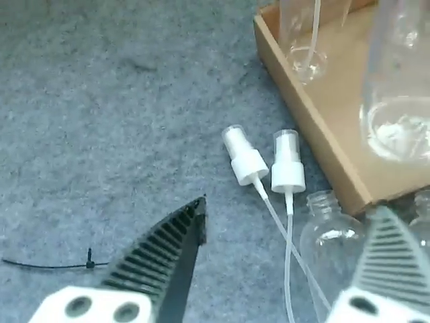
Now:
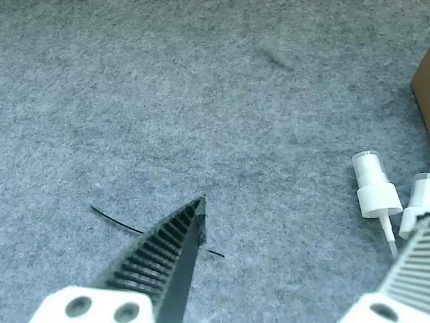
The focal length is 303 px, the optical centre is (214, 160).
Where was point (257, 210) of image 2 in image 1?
[155, 209]
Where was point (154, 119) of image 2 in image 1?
[41, 155]
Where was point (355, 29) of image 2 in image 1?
[201, 17]
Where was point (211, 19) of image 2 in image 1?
[72, 41]
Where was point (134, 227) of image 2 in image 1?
[49, 265]
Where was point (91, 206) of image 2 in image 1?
[2, 259]
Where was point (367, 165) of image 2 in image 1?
[233, 138]
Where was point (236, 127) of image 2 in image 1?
[119, 139]
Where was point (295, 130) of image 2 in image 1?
[171, 125]
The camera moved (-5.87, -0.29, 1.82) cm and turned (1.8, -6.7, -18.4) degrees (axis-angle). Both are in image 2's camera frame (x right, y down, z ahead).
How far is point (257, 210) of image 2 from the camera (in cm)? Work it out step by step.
In image 1: (155, 209)
Lens distortion: small
With the camera's turn undone = (155, 209) rotated by (-1.8, 6.7, 18.4) degrees = (177, 202)
Parallax in x = 177 - 257 = -80 px
Pixels from centre = 177 - 214 = -37 px
Depth = (focal length * move right - pixels from centre * move ahead) / parallax = (303 * (-5.87) - (-37) * 1.82) / (-80) = (-1778.61 - (-67.34)) / (-80) = -1711.27 / (-80) = 21.4 cm
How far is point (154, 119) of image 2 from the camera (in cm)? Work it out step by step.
In image 1: (41, 155)
Lens distortion: small
With the camera's turn undone = (41, 155) rotated by (-1.8, 6.7, 18.4) degrees = (93, 119)
Parallax in x = 93 - 154 = -61 px
Pixels from centre = 93 - 214 = -121 px
Depth = (focal length * move right - pixels from centre * move ahead) / parallax = (303 * (-5.87) - (-121) * 1.82) / (-61) = (-1778.61 - (-220.22)) / (-61) = -1558.39 / (-61) = 25.5 cm
